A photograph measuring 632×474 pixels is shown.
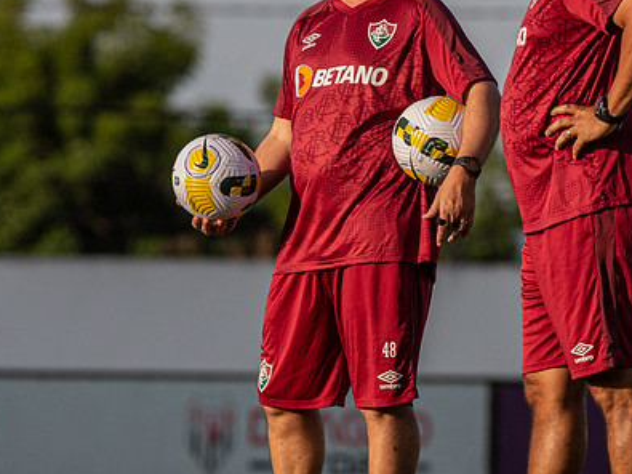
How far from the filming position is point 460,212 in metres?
12.1

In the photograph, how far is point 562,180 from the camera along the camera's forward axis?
1164 centimetres

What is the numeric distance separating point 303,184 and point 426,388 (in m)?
26.8

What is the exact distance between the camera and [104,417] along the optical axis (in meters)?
39.2

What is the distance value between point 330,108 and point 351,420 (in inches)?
998

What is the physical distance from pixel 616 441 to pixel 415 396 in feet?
4.33

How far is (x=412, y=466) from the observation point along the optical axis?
41.5ft

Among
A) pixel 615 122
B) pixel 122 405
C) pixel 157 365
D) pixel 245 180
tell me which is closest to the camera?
pixel 615 122

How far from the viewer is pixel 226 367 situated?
158 feet

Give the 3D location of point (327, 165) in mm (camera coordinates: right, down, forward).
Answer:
(40, -254, 12920)

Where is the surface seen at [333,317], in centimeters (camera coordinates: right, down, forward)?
(6, 29, 1291)

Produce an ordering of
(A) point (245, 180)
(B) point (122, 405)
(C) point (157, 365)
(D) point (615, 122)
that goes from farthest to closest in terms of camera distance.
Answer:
(C) point (157, 365), (B) point (122, 405), (A) point (245, 180), (D) point (615, 122)

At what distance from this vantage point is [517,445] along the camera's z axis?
39547 mm

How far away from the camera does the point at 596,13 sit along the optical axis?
11.4m

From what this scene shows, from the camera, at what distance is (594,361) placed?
11268 millimetres

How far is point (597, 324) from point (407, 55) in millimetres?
1961

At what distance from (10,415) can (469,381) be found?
16.8 feet

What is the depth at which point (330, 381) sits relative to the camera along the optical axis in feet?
42.2

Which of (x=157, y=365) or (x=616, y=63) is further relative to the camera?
(x=157, y=365)

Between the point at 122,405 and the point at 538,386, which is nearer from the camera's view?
the point at 538,386

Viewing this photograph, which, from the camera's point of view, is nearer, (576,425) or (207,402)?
(576,425)

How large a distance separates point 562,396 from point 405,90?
1600 mm

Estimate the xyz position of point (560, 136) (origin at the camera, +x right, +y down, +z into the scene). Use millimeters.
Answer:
(778, -318, 11520)
